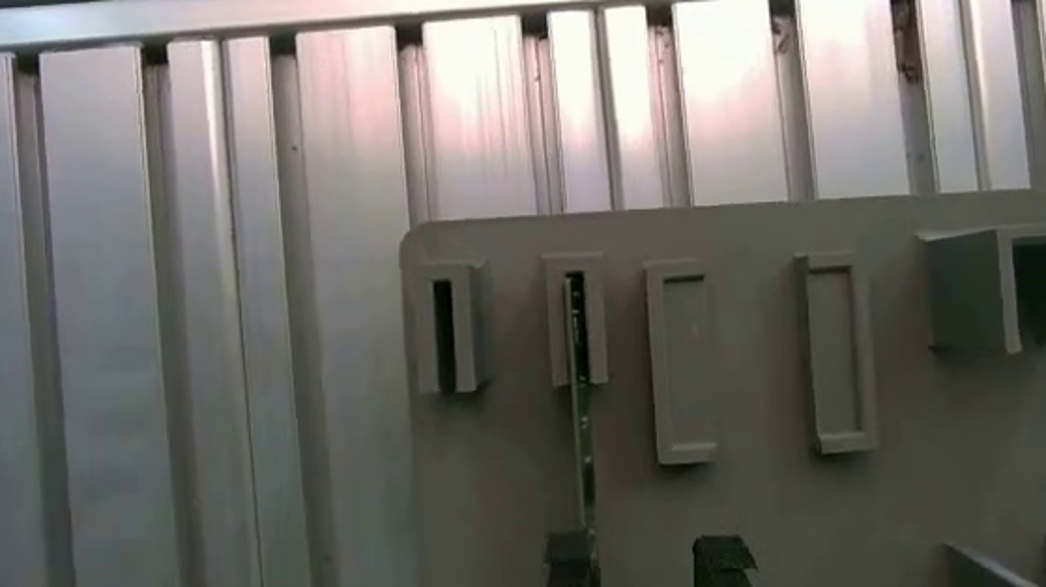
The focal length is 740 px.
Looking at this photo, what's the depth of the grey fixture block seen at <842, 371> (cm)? I'd estimate 22 centimeters.
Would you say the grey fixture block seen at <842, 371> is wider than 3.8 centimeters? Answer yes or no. No.
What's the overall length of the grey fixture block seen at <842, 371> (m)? It measures roughly 0.06 meters.
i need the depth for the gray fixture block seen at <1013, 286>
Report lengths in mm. Estimated at 190 millimeters.
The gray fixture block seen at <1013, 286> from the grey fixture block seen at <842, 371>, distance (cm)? About 5 centimeters.
